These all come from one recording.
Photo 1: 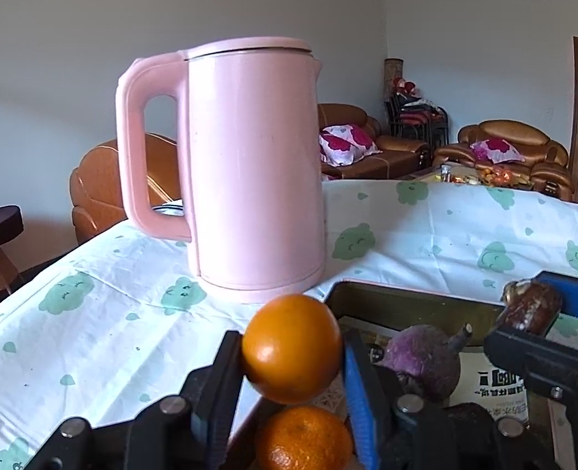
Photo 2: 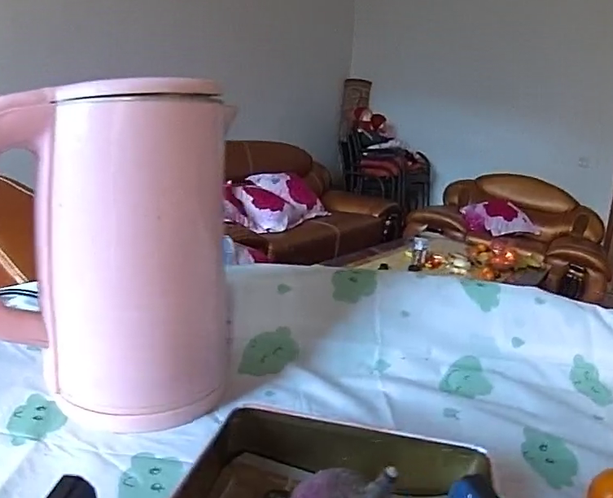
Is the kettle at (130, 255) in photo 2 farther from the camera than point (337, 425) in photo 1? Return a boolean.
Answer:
true
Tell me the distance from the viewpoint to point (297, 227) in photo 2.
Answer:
290.4 cm
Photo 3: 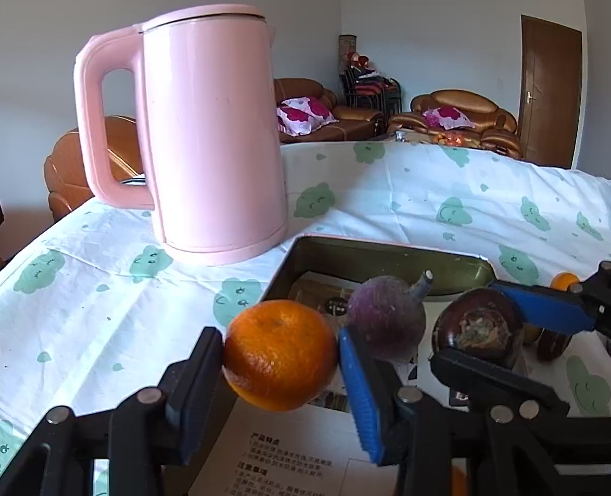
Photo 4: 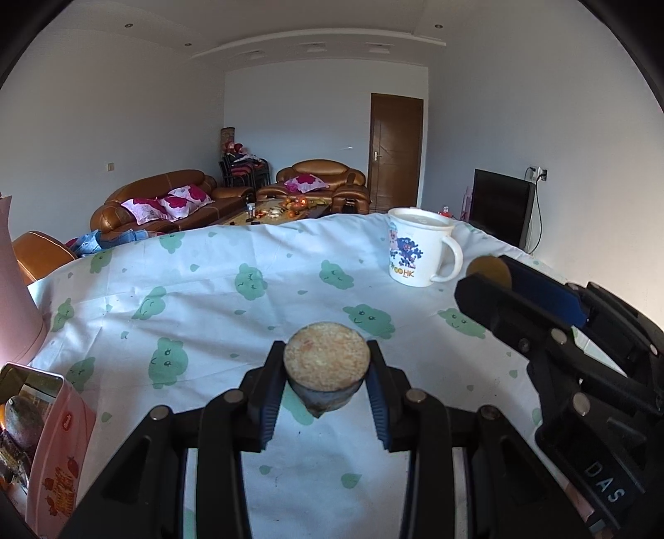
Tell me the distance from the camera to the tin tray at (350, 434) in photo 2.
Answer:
25.7 cm
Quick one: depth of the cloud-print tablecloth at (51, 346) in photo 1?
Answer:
21.7 cm
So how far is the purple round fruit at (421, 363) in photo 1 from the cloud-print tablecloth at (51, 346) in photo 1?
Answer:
27.3 cm
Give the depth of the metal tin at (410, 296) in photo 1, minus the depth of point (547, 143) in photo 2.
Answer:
-370.8 cm
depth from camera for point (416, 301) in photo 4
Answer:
31.4 cm
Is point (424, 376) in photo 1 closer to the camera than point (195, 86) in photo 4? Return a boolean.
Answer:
true
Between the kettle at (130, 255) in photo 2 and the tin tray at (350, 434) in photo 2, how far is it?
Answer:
16.6 cm
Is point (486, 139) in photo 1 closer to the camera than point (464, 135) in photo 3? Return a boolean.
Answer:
false
